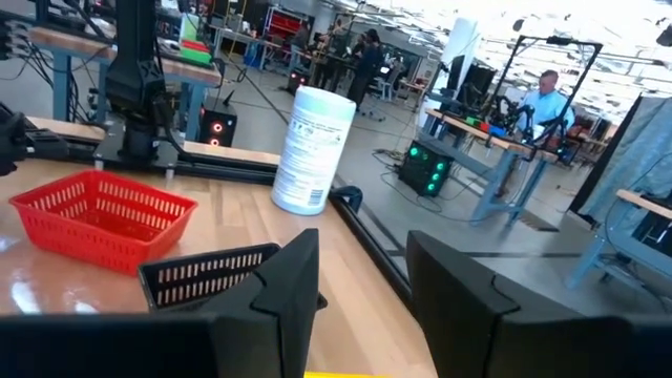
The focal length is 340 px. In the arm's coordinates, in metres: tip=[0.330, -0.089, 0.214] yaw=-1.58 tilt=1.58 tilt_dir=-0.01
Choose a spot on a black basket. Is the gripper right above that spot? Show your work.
Black basket: at (183, 279)
Spot straight below the gripper: below the image
Offset right in the image ~ -0.118 m
Offset up in the image ~ 0.200 m
Image right, in the arm's axes = (cos(yaw), sin(yaw)) = (cos(-1.58), sin(-1.58)) = (-0.009, -1.000)
Image up, in the arm's axes = (-sin(yaw), cos(yaw)) = (1.000, -0.009)
Move = offset right * image right + offset up * image up = -0.118 * (-0.009, -1.000) + 0.200 * (1.000, -0.009) = (0.201, 0.116) m
New position = tip + move = (0.330, -0.089) + (0.201, 0.116) = (0.531, 0.027) m
Distance to move = sqrt(0.201**2 + 0.116**2) = 0.232 m
Lined up (within 0.02 m)? 0.232 >= 0.02, so no
